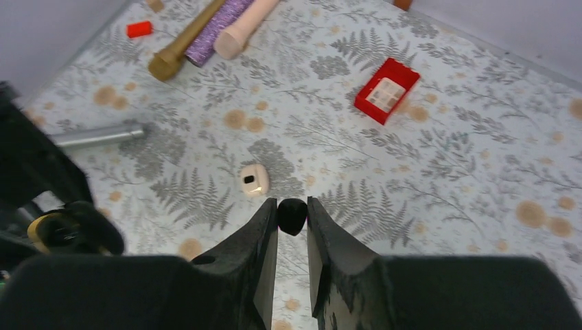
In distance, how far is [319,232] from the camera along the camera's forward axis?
0.10 m

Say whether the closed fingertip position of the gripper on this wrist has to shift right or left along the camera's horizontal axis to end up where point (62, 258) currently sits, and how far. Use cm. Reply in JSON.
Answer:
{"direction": "left", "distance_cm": 2.6}

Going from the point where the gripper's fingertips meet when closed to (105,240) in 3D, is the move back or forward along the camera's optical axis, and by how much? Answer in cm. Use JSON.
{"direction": "forward", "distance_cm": 5.4}

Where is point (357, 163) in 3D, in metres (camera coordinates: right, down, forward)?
(0.105, -0.008, 0.491)

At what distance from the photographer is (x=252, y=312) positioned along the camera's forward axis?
6.7cm

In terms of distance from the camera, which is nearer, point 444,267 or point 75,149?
point 444,267

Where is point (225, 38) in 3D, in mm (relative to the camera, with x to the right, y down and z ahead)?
(-126, -239, 543)

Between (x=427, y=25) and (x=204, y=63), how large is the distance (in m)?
0.43

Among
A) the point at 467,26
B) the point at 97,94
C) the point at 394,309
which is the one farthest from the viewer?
the point at 97,94

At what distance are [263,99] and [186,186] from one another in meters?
0.21

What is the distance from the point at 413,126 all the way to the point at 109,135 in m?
0.53

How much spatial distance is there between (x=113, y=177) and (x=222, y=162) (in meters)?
0.20

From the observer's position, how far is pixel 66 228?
0.645ft

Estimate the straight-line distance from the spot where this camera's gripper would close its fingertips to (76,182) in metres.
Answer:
0.21

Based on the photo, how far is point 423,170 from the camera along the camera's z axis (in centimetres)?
47.6

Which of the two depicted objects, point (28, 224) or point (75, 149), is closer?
point (28, 224)

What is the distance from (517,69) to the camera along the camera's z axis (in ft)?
1.67

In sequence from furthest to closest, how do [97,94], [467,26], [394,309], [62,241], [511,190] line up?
[97,94]
[467,26]
[511,190]
[62,241]
[394,309]

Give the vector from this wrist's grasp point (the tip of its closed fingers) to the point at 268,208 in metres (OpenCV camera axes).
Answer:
(-0.010, -0.001, -0.024)

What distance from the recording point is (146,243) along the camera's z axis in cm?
48.9

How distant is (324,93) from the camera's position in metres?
0.54

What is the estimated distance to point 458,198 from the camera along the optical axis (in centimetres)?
45.7

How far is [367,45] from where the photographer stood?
1.822 ft

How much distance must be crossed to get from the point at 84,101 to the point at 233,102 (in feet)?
1.01

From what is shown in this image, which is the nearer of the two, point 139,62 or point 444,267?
point 444,267

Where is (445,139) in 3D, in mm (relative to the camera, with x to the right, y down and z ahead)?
(249, -48, 487)

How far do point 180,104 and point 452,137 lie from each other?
19.20 inches
